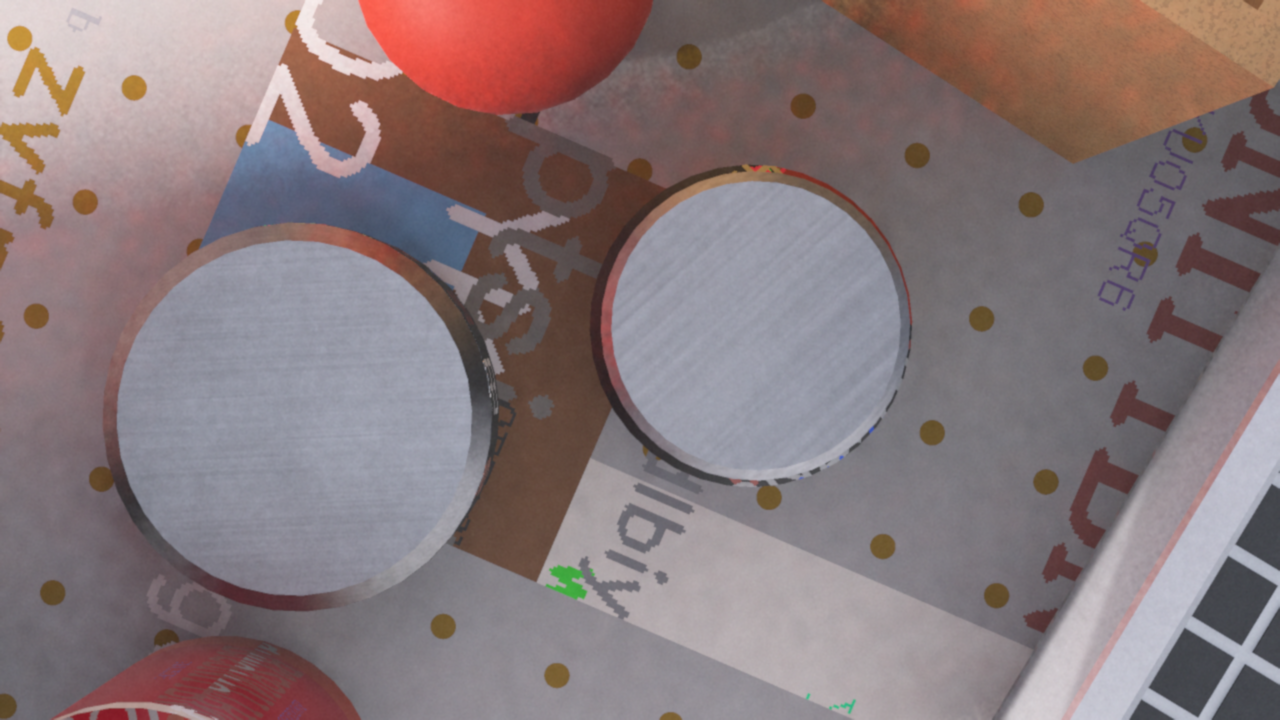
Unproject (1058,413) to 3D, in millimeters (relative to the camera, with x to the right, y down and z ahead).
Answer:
(97, 12, 536)

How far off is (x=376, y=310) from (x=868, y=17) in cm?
12.8

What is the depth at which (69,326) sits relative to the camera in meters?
0.536

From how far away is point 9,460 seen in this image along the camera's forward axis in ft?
1.759

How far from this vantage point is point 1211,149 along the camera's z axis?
1.756ft

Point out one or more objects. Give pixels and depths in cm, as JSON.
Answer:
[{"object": "can", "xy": [300, 416], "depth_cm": 50.1}]

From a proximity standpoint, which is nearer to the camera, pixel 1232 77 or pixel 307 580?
pixel 1232 77

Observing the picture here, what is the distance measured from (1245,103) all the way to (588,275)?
15.7 cm

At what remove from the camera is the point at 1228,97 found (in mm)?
389

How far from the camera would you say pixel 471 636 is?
21.13 inches

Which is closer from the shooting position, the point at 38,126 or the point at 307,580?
the point at 307,580

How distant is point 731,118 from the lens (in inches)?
21.07

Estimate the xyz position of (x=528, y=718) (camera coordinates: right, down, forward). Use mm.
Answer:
(-26, 83, 537)

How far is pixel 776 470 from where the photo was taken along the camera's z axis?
434 millimetres

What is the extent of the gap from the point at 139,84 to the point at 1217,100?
0.257 m

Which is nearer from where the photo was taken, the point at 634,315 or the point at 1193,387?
the point at 634,315

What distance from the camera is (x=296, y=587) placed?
502mm

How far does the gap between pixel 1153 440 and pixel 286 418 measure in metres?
0.199
